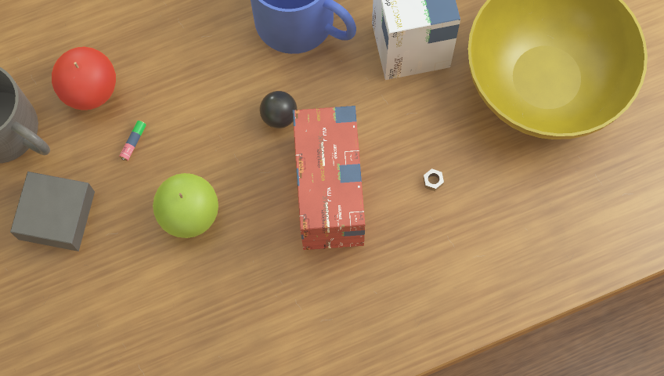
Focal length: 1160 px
The actual distance between the mug @ <18, 123> and the ball @ <277, 109> is close to 0.3 m.
Along the camera's viewing axis, the box @ <329, 178> is 1.1 m out.
Between pixel <602, 329> and the mug @ <18, 123>, the greater distance from the camera belongs to pixel <602, 329>.
